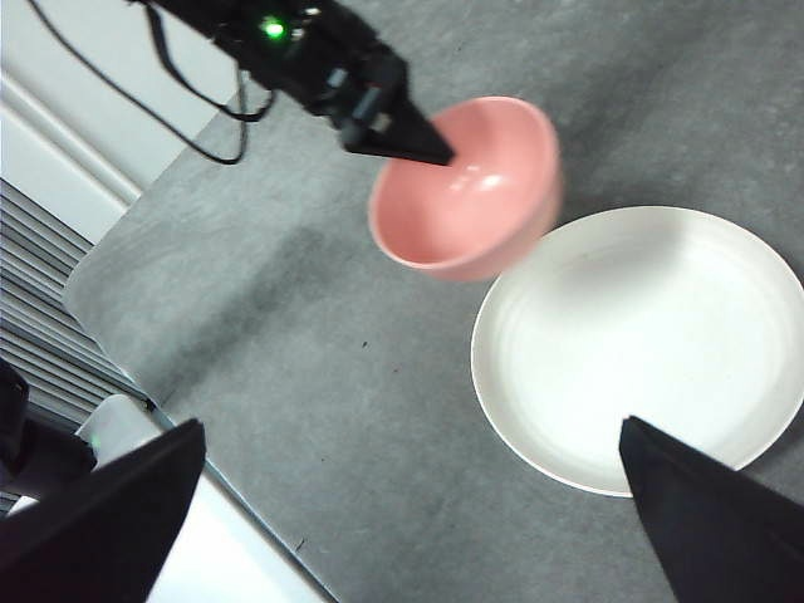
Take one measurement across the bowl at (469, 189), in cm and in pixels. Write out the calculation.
Actual span ≈ 12.5 cm
Edge pixels: (401, 262), (548, 120)
Apparent span = √((548 − 401)² + (262 − 120)²) = 204 px
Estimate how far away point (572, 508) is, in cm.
33.9
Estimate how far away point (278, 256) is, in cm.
58.5
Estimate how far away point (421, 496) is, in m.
0.38
